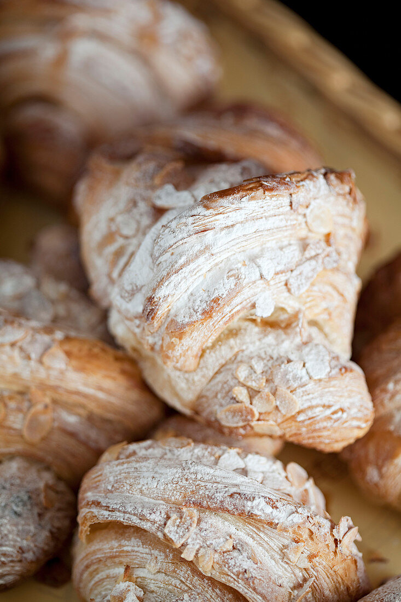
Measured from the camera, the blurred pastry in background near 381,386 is 11.7 in away.
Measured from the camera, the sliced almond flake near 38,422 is 11.4 in away.
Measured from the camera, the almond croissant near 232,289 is 10.4 in away.
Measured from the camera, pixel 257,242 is 10.6 in away.
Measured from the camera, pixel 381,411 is 11.6 in away.
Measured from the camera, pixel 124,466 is 10.7 in away.
